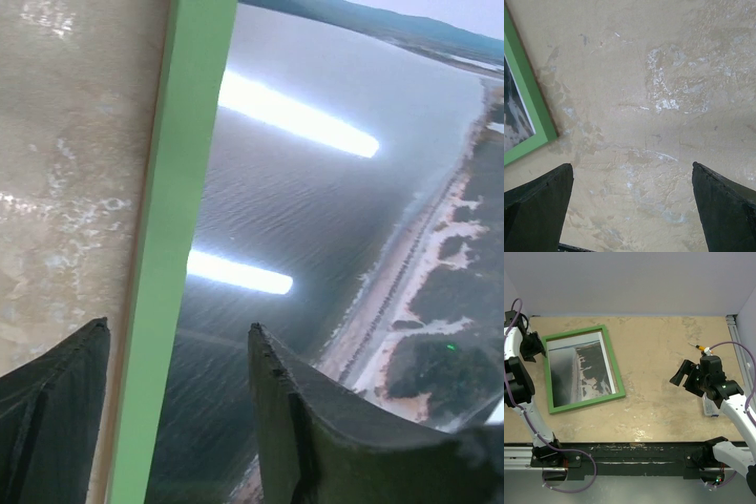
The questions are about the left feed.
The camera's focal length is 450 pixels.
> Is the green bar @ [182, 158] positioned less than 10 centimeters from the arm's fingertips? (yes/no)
yes
